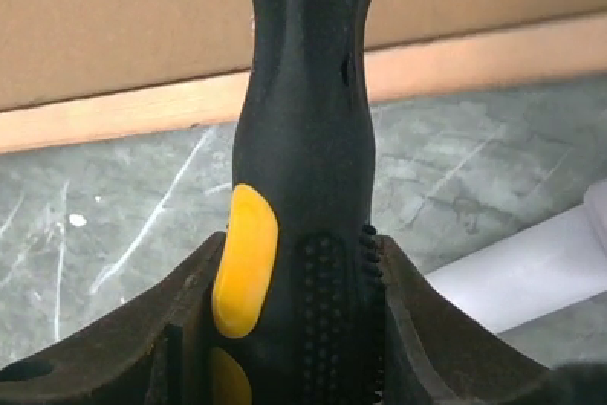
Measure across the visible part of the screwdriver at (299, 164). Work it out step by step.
True span ≈ 2.2 cm
Edges: (233, 164), (372, 165)
Span in pixels = sqrt((372 - 233)^2 + (165 - 164)^2) = 139 px
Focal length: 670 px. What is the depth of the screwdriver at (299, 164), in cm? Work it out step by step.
Distance from the camera = focal length * true span / span in pixels = 670 * 2.2 / 139 = 10.6 cm
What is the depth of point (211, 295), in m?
0.11
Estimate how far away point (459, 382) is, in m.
0.07
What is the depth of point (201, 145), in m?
0.25
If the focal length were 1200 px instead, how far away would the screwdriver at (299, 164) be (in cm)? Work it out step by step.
Distance from the camera = focal length * true span / span in pixels = 1200 * 2.2 / 139 = 19.0 cm
